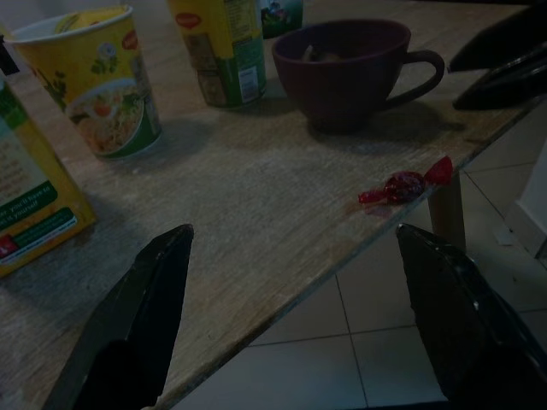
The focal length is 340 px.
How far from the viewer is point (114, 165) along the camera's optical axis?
0.307m

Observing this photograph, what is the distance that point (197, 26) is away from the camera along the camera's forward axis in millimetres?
296

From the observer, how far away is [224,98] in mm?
348

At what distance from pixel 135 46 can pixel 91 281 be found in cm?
18.7

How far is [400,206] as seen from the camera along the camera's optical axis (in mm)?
218

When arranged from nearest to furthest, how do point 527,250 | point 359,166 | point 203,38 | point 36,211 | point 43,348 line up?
point 43,348 < point 36,211 < point 359,166 < point 203,38 < point 527,250

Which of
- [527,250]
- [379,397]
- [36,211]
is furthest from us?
[527,250]

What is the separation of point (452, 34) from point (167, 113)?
1.146ft

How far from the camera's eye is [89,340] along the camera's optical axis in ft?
0.207

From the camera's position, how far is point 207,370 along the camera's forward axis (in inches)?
6.34

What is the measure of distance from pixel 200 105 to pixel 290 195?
0.196 meters

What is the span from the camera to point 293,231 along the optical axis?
0.219m

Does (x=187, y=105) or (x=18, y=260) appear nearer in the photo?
(x=18, y=260)

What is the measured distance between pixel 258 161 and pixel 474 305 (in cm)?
22.6

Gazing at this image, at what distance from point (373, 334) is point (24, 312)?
0.802 m

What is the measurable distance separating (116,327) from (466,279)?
7.3 centimetres

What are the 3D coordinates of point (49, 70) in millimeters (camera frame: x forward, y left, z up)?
(242, 160, 94)

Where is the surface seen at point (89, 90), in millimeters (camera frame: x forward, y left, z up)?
(259, 140, 84)

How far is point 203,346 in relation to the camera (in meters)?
0.169

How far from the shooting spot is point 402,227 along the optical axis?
4.20 inches

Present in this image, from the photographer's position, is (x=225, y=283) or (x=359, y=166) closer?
(x=225, y=283)

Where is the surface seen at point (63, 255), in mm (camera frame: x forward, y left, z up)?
(227, 140, -35)

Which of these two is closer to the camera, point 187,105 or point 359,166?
point 359,166
